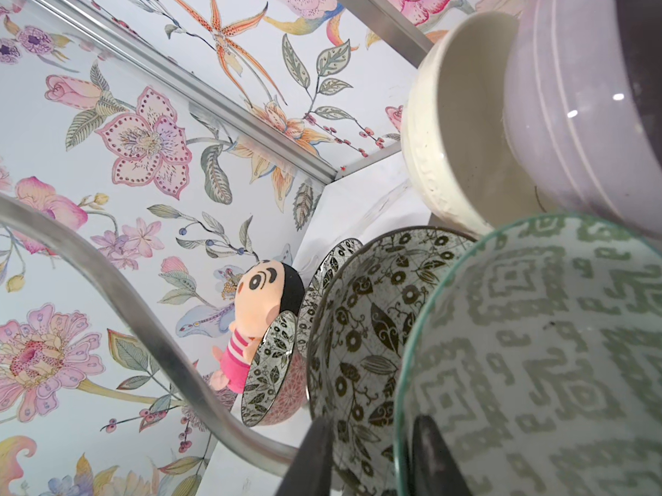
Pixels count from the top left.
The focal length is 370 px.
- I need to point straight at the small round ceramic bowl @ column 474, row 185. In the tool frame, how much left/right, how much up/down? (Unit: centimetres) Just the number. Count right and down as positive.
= 5.1, -2.7
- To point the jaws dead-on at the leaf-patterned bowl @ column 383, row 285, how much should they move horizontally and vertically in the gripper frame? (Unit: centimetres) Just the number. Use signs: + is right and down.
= 1.1, 3.2
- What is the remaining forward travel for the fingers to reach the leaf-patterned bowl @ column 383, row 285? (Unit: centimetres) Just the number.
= 10.7
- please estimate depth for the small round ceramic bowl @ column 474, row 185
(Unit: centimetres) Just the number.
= 16.9
